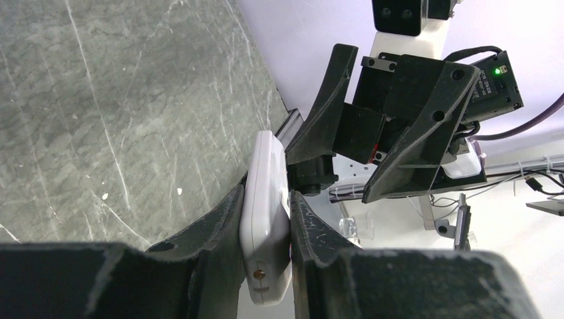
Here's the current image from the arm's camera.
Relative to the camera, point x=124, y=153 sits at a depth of 35.8 centimetres.
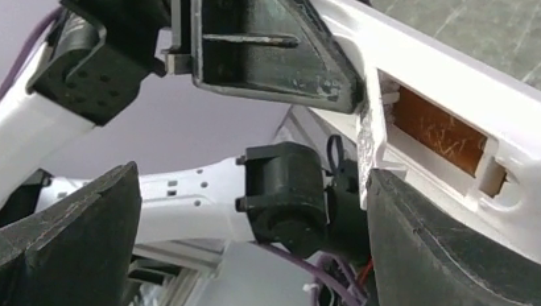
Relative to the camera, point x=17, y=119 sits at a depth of 39.4 centimetres.
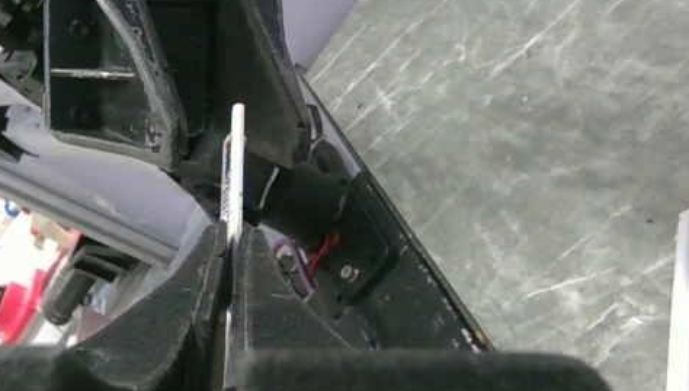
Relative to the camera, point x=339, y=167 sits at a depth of 57.5 centimetres.
